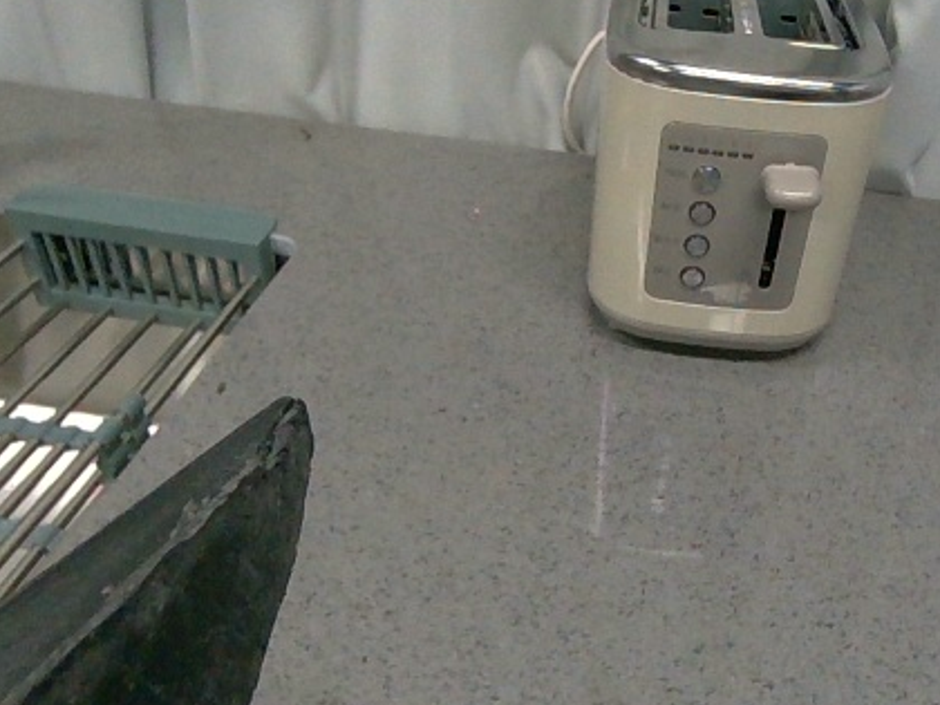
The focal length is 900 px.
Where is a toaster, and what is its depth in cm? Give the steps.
Position in the image: (741, 63)
Edge pixels: (599, 138), (869, 158)
Size in pixels = √((869 − 599)² + (158 − 138)²) = 271 px
Physical size ≈ 14.1 cm
Distance from the camera = focal length × physical size ÷ size in pixels = 900 × 14.1 ÷ 271 = 46.8 cm
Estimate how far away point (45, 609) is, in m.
0.07
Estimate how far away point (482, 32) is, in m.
0.71
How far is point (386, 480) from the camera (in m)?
0.45
